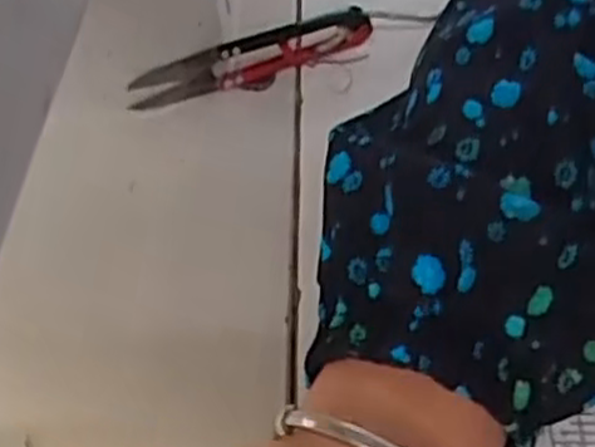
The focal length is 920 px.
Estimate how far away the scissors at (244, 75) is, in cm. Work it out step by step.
Edge pixels: (128, 106), (370, 35)
Physical size parallel to the image plane ≈ 10.6 cm
Size in the image = sqrt((370 - 128)^2 + (106 - 35)^2) = 252 px
Distance = focal length * physical size / size in the image = 920 * 10.6 / 252 = 38.7 cm
